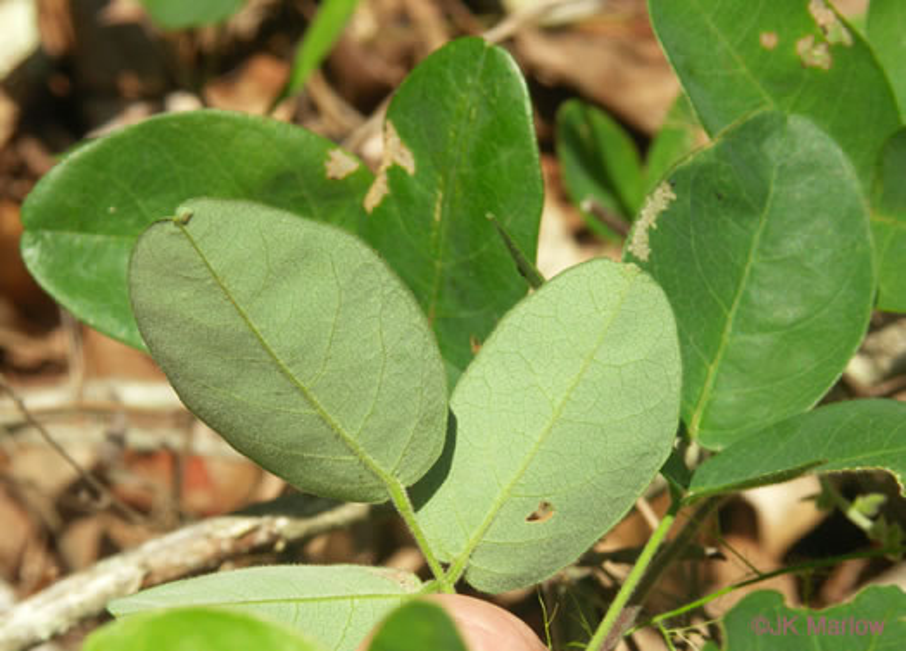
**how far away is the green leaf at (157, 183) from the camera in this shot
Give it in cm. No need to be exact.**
23

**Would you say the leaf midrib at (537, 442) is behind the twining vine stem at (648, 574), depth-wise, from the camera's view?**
no

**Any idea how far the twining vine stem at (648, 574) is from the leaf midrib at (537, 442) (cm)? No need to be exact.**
5

